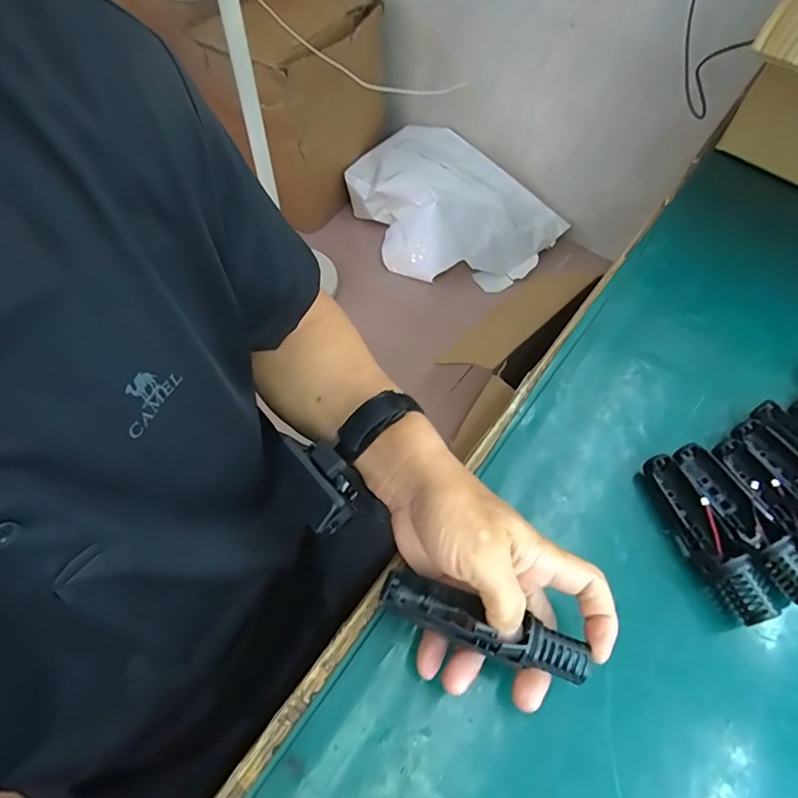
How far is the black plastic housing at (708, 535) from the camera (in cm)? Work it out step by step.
Edge pixels: (653, 456), (781, 613)
True size ≈ 14.3 cm
Apparent size = √((781 - 653)² + (613 - 456)²) = 203 px
Focal length ≈ 510 px
Distance from the camera = focal length · true size / apparent size = 510 · 14.3 / 203 = 35.9 cm
